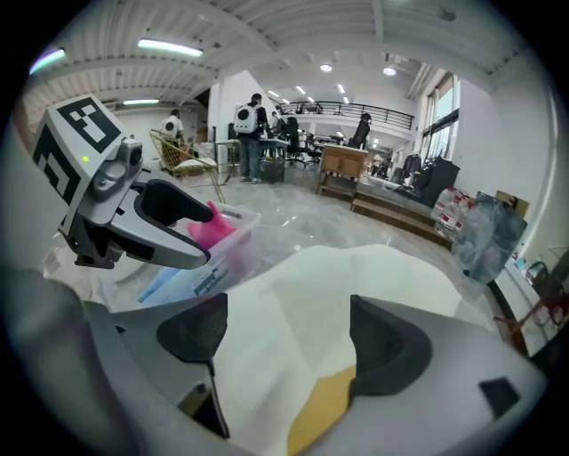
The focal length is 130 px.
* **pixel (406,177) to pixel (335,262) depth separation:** 4.273 meters
